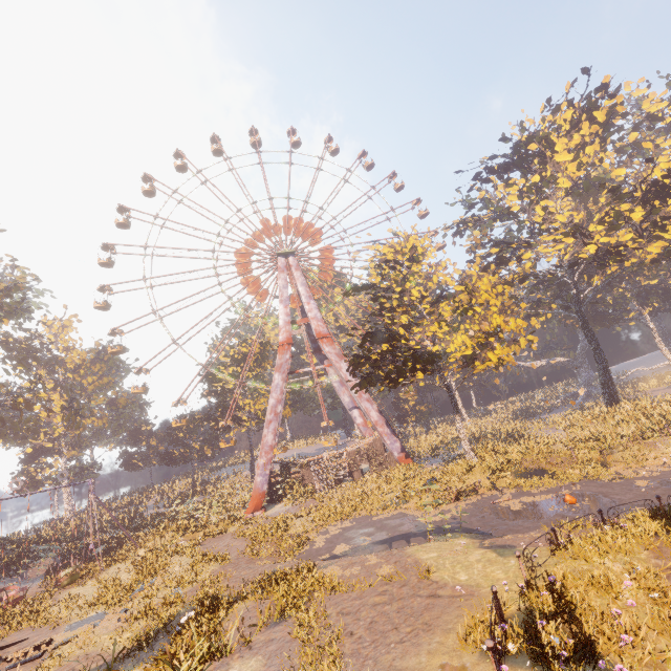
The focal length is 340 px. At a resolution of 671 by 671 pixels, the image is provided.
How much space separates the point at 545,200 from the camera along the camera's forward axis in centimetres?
3083

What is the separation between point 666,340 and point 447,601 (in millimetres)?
85647

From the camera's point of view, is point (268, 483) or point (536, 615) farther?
point (268, 483)

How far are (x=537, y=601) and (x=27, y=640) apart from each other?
66.4ft

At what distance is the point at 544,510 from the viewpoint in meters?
16.2

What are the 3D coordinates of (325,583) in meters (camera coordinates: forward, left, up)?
(12.24, 0.36, -9.05)

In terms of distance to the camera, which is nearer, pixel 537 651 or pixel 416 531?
pixel 537 651

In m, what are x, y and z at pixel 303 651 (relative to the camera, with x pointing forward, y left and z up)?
(8.72, 0.83, -8.21)

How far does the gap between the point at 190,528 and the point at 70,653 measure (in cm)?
1464

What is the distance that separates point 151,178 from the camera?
44344mm

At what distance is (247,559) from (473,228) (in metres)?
37.1

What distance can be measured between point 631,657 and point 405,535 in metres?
11.7

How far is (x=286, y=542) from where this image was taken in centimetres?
1938

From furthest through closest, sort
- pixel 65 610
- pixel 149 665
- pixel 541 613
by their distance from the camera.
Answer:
pixel 65 610 > pixel 149 665 > pixel 541 613

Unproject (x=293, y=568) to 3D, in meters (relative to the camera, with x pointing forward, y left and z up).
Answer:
(14.73, 1.86, -10.24)

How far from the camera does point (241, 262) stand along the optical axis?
1618 inches

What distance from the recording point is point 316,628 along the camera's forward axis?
977 centimetres

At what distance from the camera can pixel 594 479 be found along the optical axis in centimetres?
1900

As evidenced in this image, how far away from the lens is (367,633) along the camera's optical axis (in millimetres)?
9039

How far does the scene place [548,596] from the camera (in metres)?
8.37

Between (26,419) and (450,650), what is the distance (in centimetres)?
4752

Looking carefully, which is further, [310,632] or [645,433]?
[645,433]

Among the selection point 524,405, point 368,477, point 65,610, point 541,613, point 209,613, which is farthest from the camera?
point 524,405
